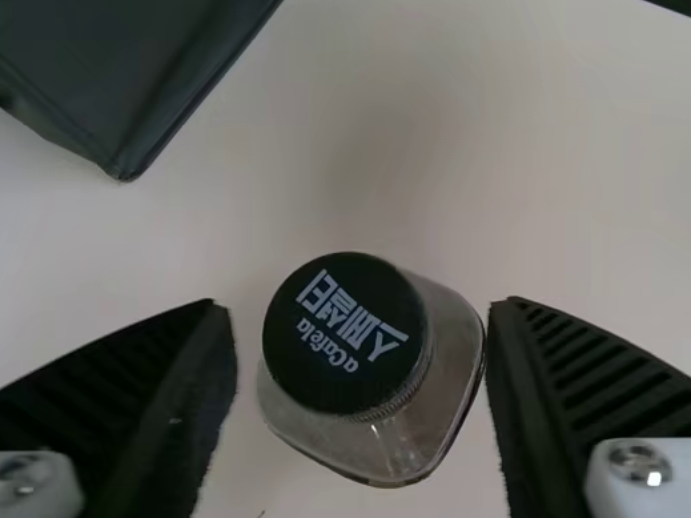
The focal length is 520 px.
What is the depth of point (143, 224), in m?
0.309
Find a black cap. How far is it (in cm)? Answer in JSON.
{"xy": [346, 324], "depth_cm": 11.9}
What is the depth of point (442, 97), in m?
0.323
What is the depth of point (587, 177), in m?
0.301
